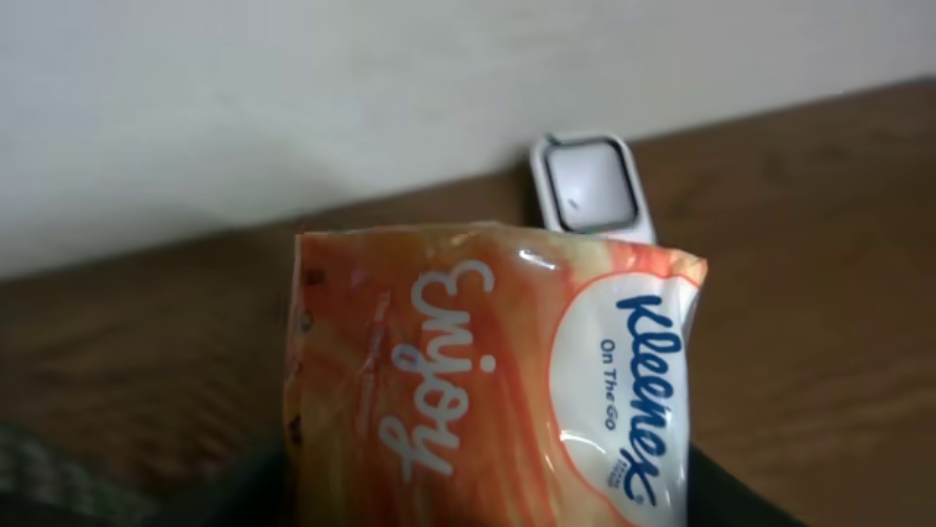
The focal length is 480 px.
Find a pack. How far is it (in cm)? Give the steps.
Position in the image: (483, 372)
Edges: (287, 374), (686, 374)
Size in pixels = 686 − 287 = 399 px
True size ≈ 6.2 cm
Distance = focal length × true size / size in pixels = 480 × 6.2 / 399 = 7.5 cm
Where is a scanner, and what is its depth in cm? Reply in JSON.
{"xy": [594, 186], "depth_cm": 46.2}
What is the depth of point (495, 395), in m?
0.068
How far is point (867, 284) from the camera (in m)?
0.475
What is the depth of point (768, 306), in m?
0.462
